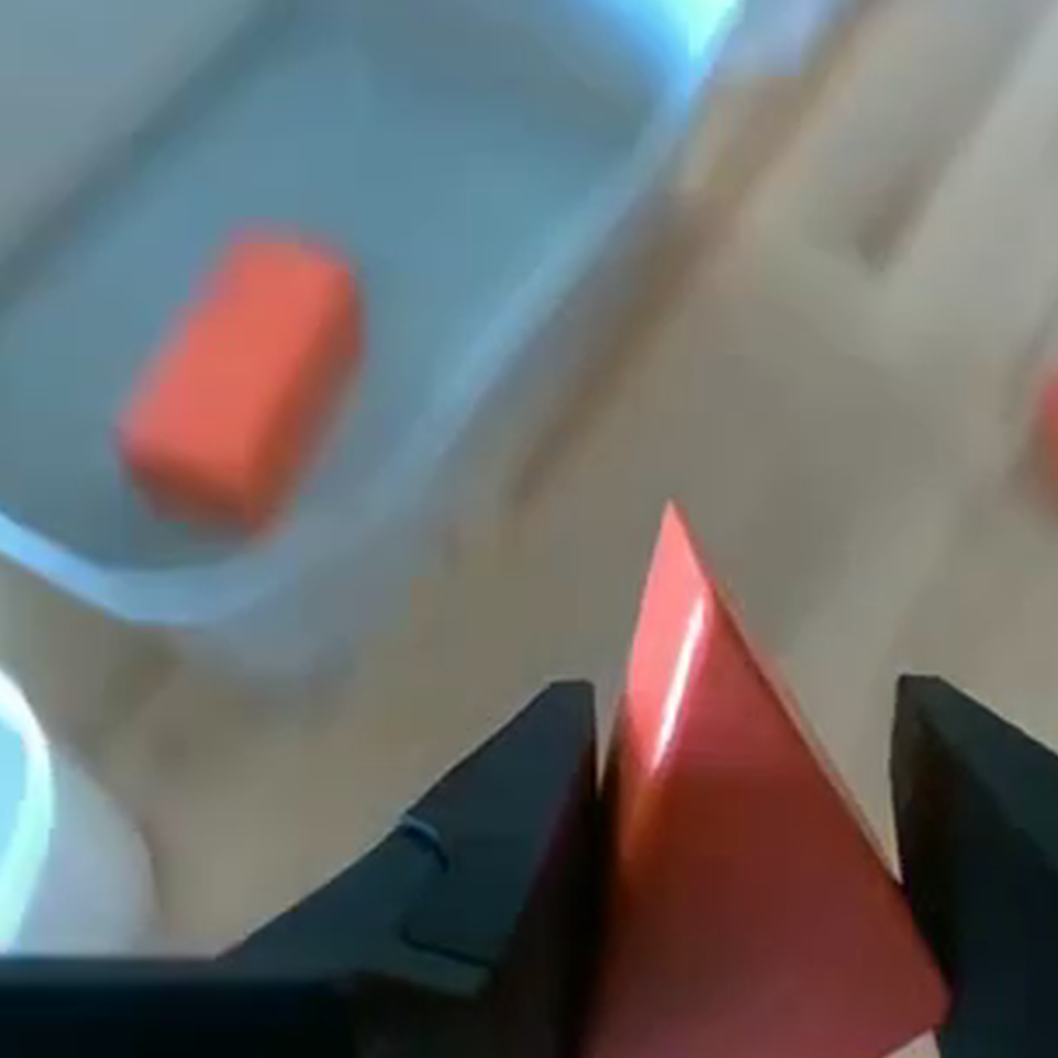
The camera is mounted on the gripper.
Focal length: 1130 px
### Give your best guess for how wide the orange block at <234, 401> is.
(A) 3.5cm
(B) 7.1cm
(A) 3.5cm

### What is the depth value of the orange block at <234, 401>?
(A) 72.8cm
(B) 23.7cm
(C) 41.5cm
(B) 23.7cm

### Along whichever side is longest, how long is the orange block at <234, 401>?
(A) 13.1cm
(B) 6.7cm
(B) 6.7cm

